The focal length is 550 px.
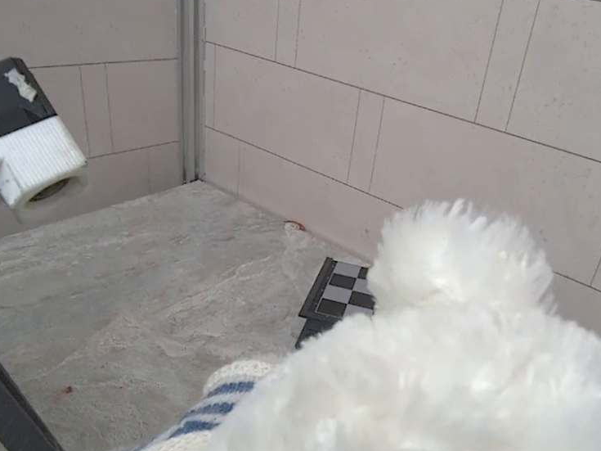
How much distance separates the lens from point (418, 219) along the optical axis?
145 millimetres

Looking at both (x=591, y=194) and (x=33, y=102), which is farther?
(x=591, y=194)

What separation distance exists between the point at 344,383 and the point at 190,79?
0.851 meters

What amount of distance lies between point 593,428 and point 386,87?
0.634 metres

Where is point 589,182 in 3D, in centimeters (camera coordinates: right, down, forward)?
(30.1, -3.9, 56.2)

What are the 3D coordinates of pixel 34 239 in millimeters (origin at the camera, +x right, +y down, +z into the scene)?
(-327, 20, 703)

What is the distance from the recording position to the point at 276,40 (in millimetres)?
796

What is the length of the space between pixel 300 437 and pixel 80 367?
46.1 cm

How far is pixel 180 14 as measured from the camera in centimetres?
87.1

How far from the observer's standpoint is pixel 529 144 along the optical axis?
23.44 inches

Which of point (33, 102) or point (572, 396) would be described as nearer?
point (572, 396)

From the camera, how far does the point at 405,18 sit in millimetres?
661

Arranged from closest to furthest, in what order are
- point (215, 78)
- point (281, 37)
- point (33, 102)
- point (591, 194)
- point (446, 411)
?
point (446, 411), point (33, 102), point (591, 194), point (281, 37), point (215, 78)

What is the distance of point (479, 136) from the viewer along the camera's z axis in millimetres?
631

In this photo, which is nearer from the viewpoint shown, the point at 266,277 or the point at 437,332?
the point at 437,332

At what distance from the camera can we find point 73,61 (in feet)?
2.561

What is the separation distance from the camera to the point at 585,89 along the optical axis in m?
0.547

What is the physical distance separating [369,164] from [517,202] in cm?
20.5

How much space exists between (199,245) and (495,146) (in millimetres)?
382

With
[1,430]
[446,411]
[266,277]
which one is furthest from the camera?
[266,277]

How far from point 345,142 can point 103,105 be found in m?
0.356

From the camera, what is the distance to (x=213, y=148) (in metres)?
0.936

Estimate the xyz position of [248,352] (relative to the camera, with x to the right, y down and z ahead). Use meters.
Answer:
(-0.051, 0.121, 0.545)
